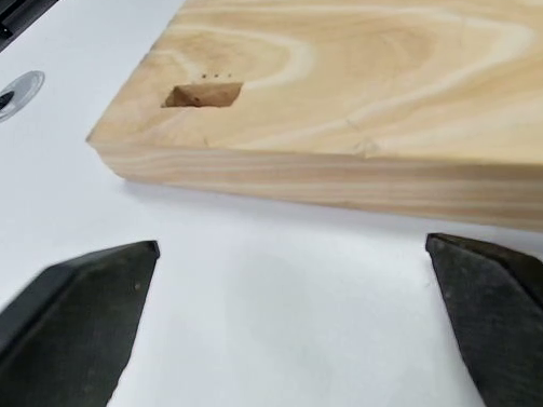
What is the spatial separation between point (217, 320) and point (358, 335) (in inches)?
1.97

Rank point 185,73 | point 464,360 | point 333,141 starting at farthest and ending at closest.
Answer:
point 185,73 > point 333,141 > point 464,360

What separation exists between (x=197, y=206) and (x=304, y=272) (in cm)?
6.3

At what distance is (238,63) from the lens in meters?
0.15

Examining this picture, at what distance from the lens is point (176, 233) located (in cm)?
14.5

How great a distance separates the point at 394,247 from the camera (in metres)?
0.11

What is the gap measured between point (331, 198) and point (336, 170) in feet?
0.05

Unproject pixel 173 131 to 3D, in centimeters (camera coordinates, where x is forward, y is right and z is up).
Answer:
(14.2, -4.2, 3.0)

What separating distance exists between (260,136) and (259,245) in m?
0.04

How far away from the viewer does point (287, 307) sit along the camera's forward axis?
111 millimetres

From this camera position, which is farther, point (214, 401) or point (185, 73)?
point (185, 73)

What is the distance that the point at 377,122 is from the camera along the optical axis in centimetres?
10.7

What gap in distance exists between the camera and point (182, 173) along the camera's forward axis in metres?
0.15

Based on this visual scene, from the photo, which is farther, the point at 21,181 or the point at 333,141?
the point at 21,181

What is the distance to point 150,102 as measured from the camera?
6.35 inches

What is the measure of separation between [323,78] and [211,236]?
7.7 cm

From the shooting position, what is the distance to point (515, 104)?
0.310 feet

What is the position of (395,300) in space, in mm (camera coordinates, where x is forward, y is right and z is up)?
(101, 40, -31)

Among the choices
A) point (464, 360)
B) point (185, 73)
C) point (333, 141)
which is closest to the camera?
point (464, 360)

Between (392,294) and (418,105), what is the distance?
6.0 cm

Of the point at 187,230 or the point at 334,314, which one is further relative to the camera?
the point at 187,230

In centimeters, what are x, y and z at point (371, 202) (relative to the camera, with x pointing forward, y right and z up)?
(11.8, 3.6, 0.0)

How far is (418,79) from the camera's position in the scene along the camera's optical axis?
4.40 inches
